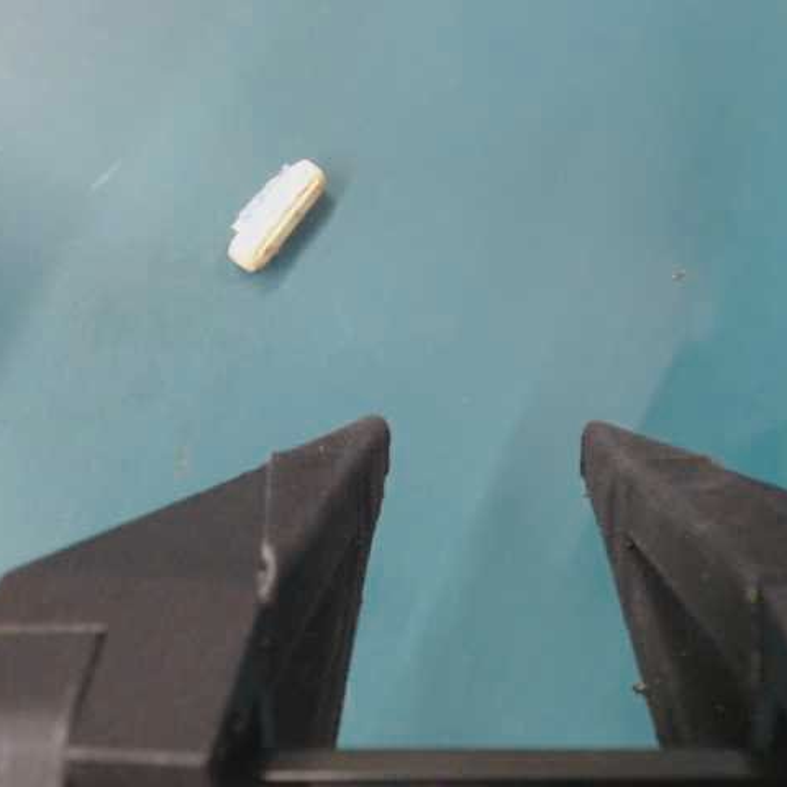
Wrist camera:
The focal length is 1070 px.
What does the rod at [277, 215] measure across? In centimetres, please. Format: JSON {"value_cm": 1.1}
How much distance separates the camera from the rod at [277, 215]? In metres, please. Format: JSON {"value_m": 0.208}
